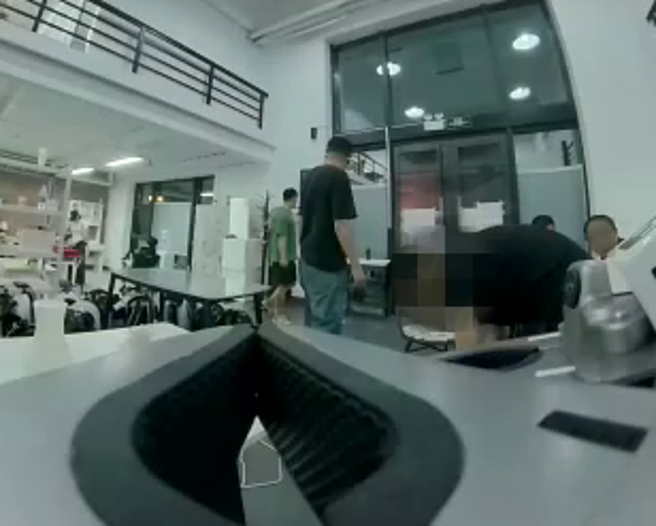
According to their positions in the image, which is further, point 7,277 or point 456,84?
point 456,84

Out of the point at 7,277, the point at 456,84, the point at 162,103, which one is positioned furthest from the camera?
the point at 456,84

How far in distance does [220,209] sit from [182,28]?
9.768ft

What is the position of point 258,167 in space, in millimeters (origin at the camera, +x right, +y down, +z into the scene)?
(-1131, -1578, 5104)

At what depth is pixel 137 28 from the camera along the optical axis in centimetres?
277.9

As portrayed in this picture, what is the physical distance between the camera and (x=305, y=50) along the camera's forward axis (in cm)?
453.7

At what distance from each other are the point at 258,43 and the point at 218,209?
3.100m

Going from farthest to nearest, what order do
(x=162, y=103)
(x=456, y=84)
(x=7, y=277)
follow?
(x=456, y=84)
(x=162, y=103)
(x=7, y=277)

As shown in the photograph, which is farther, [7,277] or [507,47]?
[507,47]

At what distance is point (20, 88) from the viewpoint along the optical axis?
192.0 cm

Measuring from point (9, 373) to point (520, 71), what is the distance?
5436 millimetres

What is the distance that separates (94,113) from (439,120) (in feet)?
14.666

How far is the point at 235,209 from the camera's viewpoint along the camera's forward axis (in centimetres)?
502.6

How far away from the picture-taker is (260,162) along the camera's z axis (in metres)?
5.088

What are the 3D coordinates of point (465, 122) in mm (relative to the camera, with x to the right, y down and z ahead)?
(1926, -1778, 4036)

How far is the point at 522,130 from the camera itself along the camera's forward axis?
3865mm

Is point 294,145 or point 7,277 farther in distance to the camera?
point 294,145

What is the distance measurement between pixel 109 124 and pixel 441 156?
14.639 feet

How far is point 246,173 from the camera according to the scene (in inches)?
206.27

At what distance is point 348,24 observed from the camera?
4173mm

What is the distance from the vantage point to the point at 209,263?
5237mm

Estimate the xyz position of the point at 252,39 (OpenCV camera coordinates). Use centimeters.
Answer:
(-118.6, -383.0, 453.5)

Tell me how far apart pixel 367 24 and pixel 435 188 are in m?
2.695
